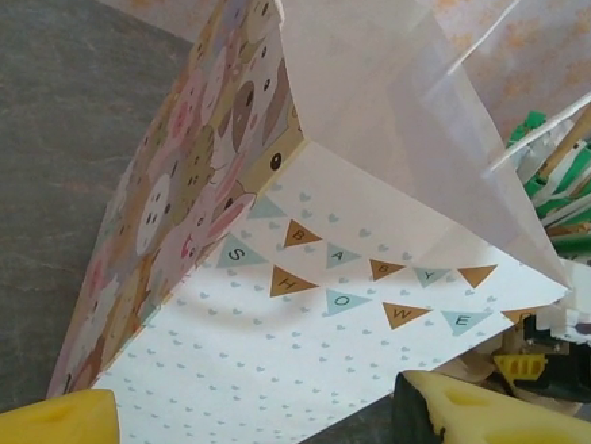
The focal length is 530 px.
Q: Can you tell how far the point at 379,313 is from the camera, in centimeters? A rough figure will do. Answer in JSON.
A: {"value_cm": 19}
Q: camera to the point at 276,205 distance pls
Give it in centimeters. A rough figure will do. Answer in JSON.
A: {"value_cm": 16}
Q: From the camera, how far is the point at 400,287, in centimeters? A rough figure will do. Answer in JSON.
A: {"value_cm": 18}
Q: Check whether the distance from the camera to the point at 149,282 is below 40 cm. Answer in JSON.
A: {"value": true}
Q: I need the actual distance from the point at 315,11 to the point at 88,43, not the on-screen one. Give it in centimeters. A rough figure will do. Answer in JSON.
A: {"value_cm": 43}
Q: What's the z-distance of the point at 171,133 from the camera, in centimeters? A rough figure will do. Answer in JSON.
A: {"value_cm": 30}
